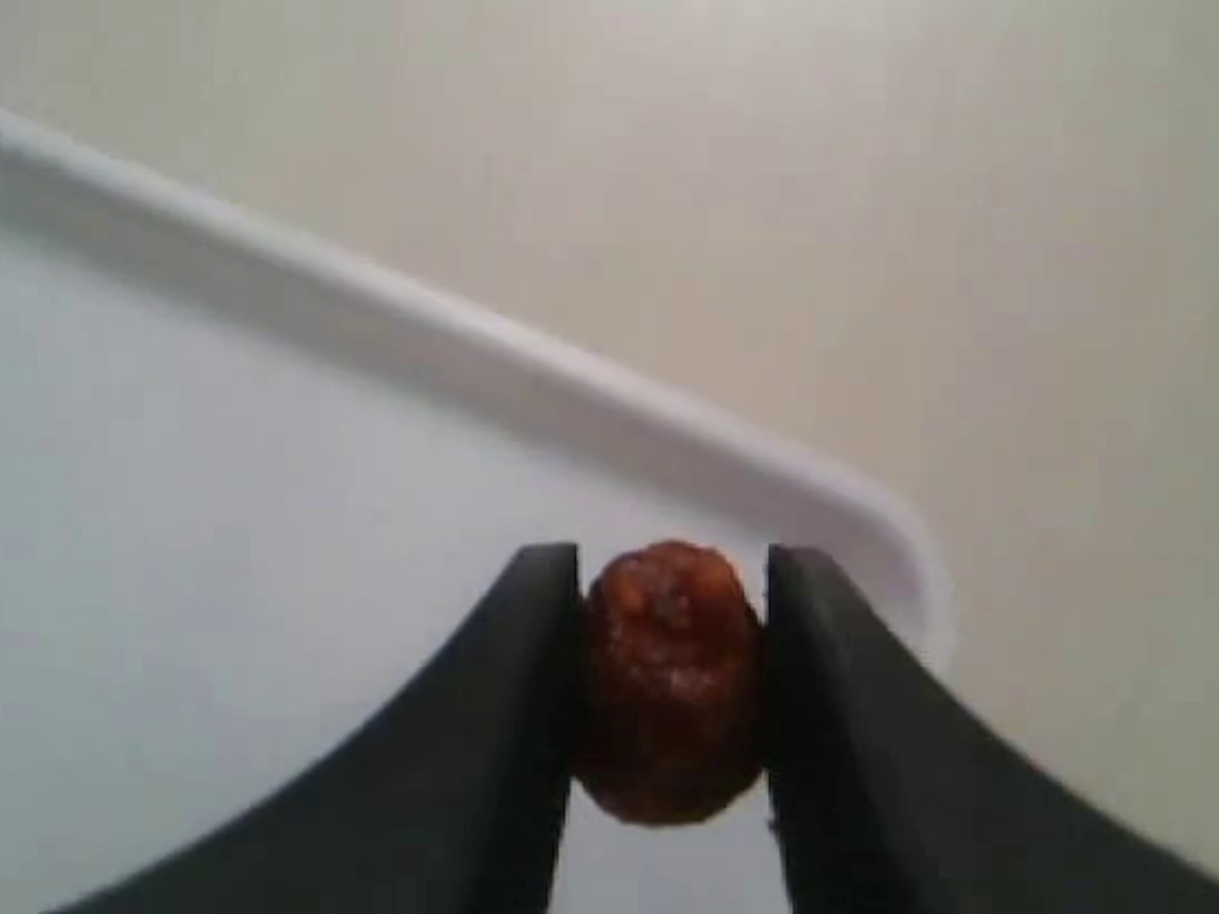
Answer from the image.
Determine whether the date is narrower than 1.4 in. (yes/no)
Yes

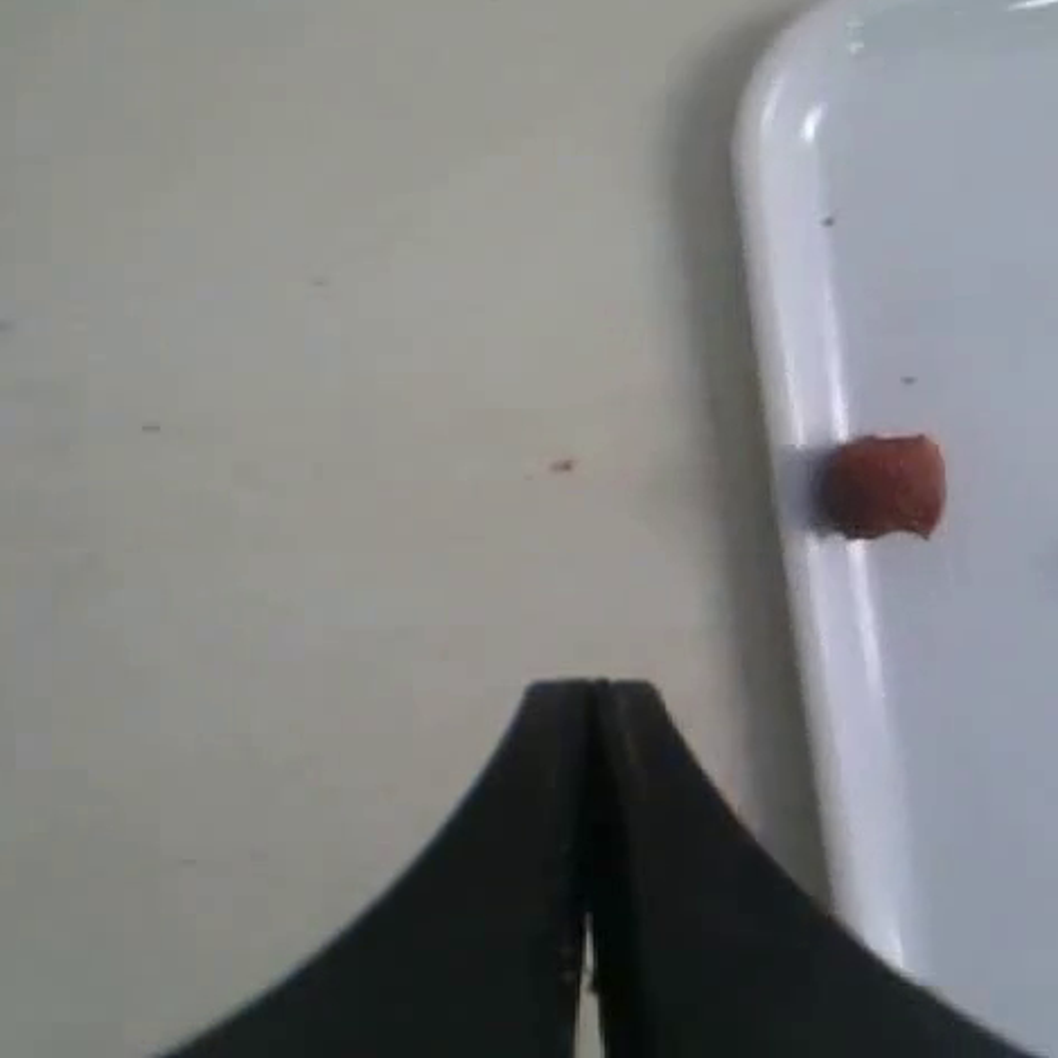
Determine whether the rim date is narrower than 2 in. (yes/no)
Yes

